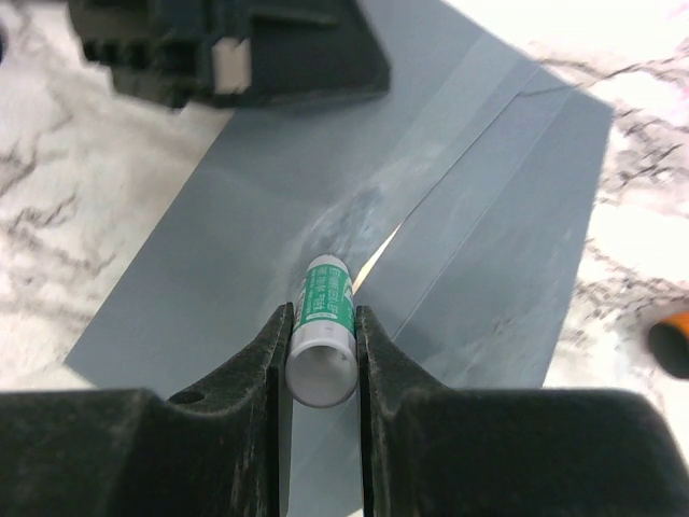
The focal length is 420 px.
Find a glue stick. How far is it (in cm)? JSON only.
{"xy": [321, 374], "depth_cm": 11.5}
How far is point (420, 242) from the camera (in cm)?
17.7
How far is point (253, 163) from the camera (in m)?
0.181
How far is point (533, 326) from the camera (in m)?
0.175
